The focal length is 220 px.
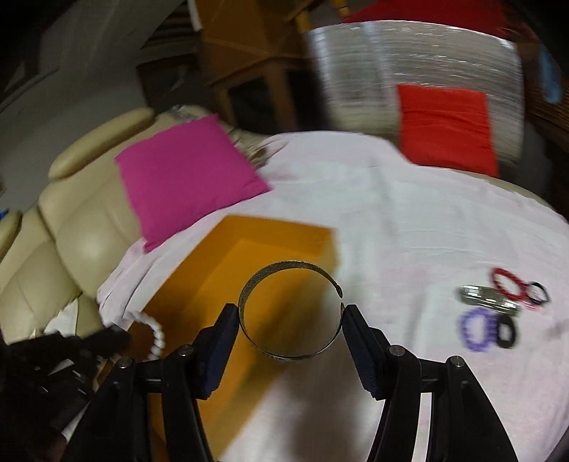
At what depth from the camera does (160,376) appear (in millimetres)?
63

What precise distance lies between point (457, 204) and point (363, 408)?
0.42 m

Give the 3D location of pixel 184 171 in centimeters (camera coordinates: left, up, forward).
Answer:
(27.9, 21.2, 51.5)

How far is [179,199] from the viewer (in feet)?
1.65

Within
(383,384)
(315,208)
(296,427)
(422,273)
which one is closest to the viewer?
(383,384)

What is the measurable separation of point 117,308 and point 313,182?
0.60 metres

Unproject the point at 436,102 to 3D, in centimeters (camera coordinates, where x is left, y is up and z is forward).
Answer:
(-56.3, 55.9, 54.1)

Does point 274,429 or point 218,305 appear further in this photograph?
point 218,305

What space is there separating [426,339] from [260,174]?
64.0 cm

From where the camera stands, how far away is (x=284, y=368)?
0.22 m

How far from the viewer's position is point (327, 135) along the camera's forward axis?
2.144ft

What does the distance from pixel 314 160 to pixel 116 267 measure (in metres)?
0.67

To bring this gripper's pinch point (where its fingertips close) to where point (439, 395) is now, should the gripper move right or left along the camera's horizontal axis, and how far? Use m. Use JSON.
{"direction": "right", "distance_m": 0.058}

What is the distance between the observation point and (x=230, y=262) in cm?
36.2

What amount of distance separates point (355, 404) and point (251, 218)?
28.2 cm

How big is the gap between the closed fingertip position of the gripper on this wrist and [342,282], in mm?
175

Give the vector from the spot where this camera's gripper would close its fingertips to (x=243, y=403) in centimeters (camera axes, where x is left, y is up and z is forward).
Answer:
(4.5, -11.5, 4.6)

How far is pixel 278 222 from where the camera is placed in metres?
0.30

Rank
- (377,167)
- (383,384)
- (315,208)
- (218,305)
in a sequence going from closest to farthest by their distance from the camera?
(383,384) < (218,305) < (315,208) < (377,167)

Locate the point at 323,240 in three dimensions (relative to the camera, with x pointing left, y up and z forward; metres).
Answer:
(-0.045, 0.013, 0.278)

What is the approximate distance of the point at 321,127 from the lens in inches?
38.50

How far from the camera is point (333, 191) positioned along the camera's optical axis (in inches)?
19.61

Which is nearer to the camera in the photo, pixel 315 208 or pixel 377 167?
pixel 315 208

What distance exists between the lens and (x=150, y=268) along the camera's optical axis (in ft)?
1.45

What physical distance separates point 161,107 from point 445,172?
466.2cm

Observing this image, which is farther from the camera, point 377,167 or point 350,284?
point 377,167

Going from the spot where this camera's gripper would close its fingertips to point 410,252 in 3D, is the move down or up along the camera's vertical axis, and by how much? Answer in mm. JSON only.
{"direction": "up", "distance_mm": 34}
